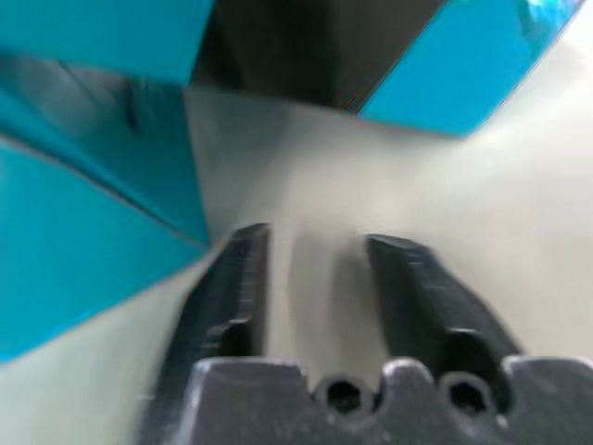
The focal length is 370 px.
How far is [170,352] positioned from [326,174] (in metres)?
0.081

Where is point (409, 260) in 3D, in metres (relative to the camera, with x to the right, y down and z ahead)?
(0.024, 0.008, 0.077)

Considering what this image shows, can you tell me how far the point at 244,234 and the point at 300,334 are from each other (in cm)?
3.6

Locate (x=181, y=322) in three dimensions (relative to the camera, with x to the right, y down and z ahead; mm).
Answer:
(-20, 18, 64)

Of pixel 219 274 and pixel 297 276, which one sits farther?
pixel 297 276

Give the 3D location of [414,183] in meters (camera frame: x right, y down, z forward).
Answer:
(0.038, -0.012, 0.114)

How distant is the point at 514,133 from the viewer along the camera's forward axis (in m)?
0.111

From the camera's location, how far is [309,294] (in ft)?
0.354

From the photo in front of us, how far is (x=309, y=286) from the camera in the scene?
4.29 inches

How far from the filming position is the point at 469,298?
6.7 cm

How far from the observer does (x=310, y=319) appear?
4.10 inches

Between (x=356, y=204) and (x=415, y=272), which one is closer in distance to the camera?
(x=415, y=272)

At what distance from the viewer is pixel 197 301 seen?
0.067m

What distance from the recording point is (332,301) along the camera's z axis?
105mm

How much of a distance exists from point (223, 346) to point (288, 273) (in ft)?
0.175

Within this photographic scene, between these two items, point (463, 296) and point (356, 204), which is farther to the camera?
point (356, 204)

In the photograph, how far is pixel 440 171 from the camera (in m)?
0.113

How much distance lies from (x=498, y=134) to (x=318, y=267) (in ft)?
0.226

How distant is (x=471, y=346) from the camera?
63 millimetres

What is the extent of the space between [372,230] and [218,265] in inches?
2.11

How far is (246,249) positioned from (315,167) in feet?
0.186
